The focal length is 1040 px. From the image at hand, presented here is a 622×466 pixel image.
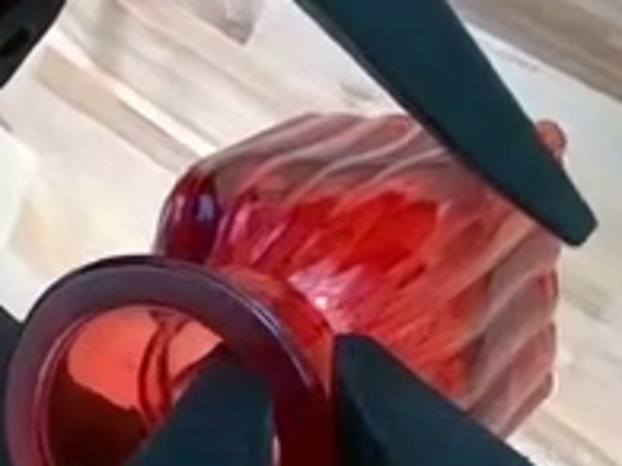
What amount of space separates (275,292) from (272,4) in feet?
0.872

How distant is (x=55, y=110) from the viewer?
42.5 cm

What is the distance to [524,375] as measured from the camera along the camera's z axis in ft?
0.508

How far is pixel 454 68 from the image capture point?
11.9cm

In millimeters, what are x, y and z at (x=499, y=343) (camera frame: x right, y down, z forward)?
(26, 15, 147)

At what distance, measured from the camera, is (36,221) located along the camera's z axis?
43.4 cm

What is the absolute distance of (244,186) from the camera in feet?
0.441

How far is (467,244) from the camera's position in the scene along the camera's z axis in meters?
0.140

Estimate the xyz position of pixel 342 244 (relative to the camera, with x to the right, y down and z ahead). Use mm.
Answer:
(4, 1, 129)

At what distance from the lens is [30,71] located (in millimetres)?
433

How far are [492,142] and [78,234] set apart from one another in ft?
1.054

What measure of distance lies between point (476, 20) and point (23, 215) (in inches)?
8.57

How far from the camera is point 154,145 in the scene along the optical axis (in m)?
0.395

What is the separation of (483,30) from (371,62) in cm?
21.2

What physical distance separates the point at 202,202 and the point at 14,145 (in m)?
0.328

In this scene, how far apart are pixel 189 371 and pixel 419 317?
34mm

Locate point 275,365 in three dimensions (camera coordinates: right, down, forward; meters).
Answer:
(-0.003, 0.012, 0.098)

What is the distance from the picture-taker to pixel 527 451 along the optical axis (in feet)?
1.047
